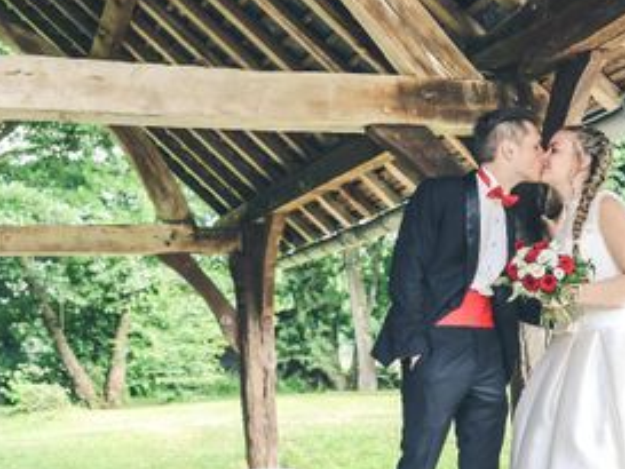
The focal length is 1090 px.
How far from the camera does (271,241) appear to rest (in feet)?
30.3

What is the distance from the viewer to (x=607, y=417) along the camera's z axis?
3890 millimetres

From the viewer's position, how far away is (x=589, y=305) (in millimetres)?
4018

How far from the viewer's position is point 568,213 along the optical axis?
4193 mm

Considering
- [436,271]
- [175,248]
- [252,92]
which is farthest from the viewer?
[175,248]

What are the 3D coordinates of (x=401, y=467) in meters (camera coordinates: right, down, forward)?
(0.32, 0.86, 4.08)

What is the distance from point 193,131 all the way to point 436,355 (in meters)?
5.64

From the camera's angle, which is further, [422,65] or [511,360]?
[422,65]

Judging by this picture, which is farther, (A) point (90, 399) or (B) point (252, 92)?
(A) point (90, 399)

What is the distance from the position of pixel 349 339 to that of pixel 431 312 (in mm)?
26514

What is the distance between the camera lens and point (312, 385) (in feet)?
94.7

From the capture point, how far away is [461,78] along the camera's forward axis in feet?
17.6

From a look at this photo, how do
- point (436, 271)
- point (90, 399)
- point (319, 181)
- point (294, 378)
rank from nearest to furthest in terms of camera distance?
point (436, 271)
point (319, 181)
point (90, 399)
point (294, 378)

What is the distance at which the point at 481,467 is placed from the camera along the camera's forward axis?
4.31 m

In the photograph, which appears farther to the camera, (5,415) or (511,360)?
(5,415)

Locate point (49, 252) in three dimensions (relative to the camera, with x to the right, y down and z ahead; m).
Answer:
(-2.25, 0.16, 9.19)

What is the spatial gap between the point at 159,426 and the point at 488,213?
1266 cm

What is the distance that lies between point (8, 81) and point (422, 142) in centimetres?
194

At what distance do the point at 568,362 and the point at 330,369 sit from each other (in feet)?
79.9

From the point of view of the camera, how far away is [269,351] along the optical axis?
953cm

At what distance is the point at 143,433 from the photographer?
1530cm

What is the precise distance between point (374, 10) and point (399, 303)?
1743 millimetres

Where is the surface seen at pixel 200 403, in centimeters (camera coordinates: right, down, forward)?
(-214, 321, 2070)
